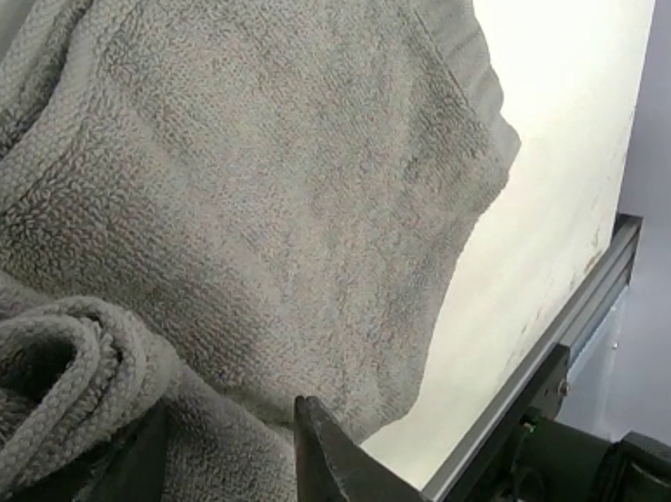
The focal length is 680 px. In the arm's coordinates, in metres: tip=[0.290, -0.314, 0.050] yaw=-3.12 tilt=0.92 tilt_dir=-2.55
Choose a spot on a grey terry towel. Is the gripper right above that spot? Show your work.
Grey terry towel: at (233, 138)
Going straight down, the gripper lands at: (215, 397)
Error right in the picture: about 0.029 m
Error up in the picture: about 0.051 m
Picture right, in the arm's axes = (cos(yaw), sin(yaw)) = (cos(-3.12), sin(-3.12)) = (-1.000, -0.022)
Picture up, in the arm's axes = (-sin(yaw), cos(yaw)) = (0.022, -1.000)
Move = error right * picture right + error up * picture up = 0.029 * (-1.000, -0.022) + 0.051 * (0.022, -1.000) = (-0.028, -0.052) m
Target = tip + move = (0.290, -0.314) + (-0.028, -0.052) = (0.262, -0.366) m
Length of the move = sqrt((-0.028)^2 + (-0.052)^2) = 0.059 m
Lined up (within 0.02 m)? 0.059 >= 0.02, so no
